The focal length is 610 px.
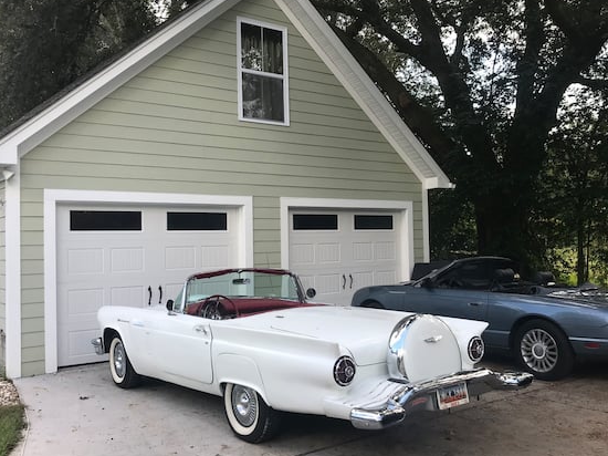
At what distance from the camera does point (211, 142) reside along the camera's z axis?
30.3 ft

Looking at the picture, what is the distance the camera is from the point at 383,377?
429 centimetres

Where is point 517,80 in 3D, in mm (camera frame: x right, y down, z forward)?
(4525, -3121, 12663)

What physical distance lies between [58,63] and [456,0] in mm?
9609

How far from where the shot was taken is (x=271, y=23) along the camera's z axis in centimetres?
999

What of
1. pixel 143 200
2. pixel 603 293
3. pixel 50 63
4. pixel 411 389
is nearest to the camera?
pixel 411 389

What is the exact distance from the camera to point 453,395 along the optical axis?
14.0ft

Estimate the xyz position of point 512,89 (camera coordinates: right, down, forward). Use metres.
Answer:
(4.58, -3.05, 13.17)

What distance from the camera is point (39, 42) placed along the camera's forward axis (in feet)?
46.9

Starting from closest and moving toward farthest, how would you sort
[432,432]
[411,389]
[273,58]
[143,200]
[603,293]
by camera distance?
[411,389] → [432,432] → [603,293] → [143,200] → [273,58]

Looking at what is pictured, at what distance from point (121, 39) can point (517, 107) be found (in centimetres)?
1180

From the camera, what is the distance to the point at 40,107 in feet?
25.8

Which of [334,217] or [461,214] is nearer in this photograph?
[334,217]

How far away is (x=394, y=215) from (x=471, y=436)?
22.5 ft

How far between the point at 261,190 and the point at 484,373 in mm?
5779

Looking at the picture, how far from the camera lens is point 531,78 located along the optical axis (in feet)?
40.7

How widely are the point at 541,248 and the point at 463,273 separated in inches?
282

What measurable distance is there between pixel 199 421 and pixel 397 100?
1086 cm

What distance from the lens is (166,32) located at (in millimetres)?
8608

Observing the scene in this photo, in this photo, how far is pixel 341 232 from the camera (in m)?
10.8

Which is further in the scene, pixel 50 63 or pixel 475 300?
pixel 50 63

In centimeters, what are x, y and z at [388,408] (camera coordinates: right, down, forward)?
(54, 116, 387)

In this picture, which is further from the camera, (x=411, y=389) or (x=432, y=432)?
(x=432, y=432)
